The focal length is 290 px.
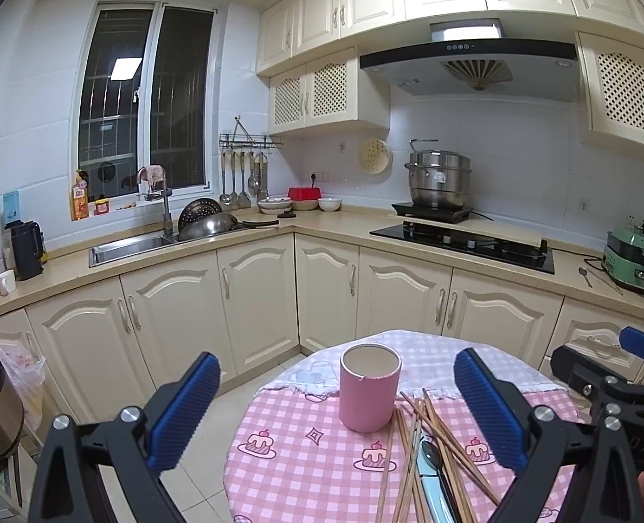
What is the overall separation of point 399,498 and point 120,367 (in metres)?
1.114

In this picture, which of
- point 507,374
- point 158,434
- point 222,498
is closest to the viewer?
point 158,434

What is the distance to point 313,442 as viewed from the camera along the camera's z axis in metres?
0.336

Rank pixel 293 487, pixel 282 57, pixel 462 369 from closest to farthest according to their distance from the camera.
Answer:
pixel 462 369 < pixel 293 487 < pixel 282 57

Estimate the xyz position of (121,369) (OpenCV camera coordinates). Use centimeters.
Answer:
(-81.3, 41.9, 88.2)

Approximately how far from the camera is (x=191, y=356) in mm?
1127

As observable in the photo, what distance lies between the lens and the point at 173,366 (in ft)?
3.497

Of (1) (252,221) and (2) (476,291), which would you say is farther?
(1) (252,221)

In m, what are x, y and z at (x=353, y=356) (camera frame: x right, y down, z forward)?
(0.044, 0.134, 0.385)

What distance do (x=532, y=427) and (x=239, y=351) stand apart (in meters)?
1.410

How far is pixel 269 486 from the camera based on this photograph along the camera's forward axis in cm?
26.4

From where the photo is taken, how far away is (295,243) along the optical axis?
1441 millimetres

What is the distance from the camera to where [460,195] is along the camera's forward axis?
1092 millimetres

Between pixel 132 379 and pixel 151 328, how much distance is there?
0.829 ft

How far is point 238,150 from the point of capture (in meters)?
1.694

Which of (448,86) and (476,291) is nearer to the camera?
(476,291)

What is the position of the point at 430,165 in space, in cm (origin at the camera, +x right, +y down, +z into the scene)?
(44.1, -39.8, 107.2)

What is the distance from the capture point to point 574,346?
618mm

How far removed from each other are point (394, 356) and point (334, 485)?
19.4 cm

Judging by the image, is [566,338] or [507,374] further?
[566,338]

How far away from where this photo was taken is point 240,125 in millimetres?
1654

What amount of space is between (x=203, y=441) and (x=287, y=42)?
7.103 feet

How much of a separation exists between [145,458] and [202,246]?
1129 millimetres
